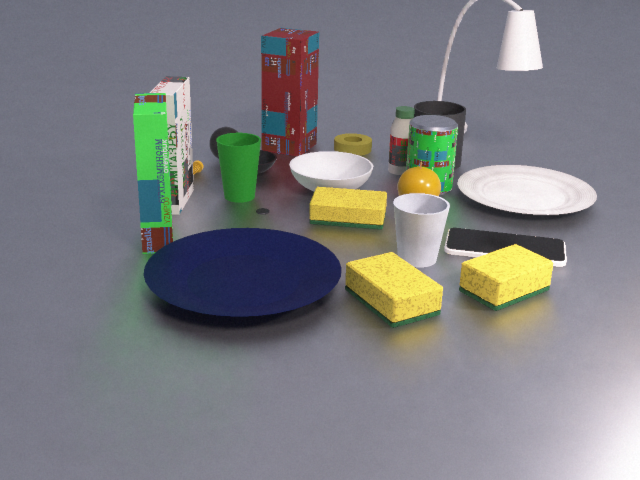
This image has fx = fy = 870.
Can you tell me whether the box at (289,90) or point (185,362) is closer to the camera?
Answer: point (185,362)
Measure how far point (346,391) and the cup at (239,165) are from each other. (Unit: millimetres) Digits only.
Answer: 505
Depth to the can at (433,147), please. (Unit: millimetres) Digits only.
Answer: 1307
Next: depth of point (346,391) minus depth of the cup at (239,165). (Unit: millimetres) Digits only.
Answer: -408
